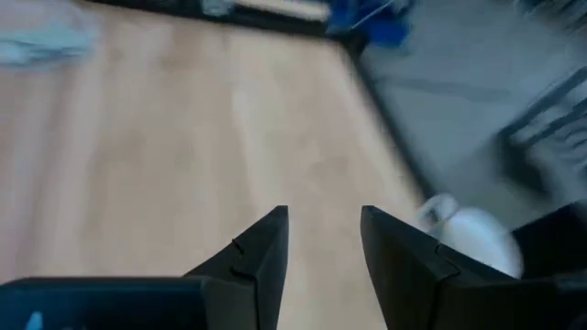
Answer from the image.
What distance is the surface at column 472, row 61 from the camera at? Around 130.2 inches.
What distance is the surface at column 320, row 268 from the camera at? Around 15.4 inches.
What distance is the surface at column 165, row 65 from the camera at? Around 20.2 inches.
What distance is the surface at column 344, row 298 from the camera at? Around 14.9 inches.
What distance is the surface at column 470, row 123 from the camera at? Around 98.8 inches.
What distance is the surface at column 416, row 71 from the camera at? Around 106.7 inches.
